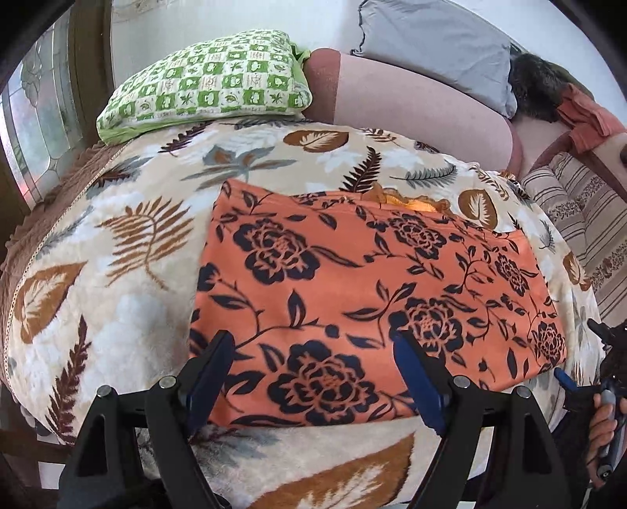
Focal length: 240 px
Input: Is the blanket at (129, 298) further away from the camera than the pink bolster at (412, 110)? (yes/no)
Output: No
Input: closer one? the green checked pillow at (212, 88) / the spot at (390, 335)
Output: the spot at (390, 335)
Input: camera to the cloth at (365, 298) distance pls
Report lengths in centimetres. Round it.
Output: About 21 centimetres from the camera.
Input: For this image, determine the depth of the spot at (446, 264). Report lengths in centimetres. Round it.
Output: 25 centimetres from the camera.
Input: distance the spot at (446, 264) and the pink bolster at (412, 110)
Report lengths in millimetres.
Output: Roughly 527 millimetres in a straight line.
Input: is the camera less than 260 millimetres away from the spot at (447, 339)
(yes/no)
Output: Yes
